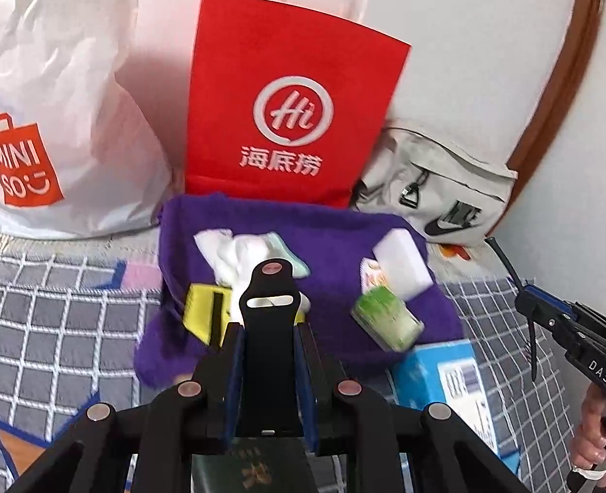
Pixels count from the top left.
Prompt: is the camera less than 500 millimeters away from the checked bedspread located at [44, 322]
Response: yes

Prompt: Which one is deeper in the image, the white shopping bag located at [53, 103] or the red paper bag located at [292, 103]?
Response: The more distant is the red paper bag.

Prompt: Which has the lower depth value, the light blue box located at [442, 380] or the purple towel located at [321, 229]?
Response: The light blue box is the nearer one.

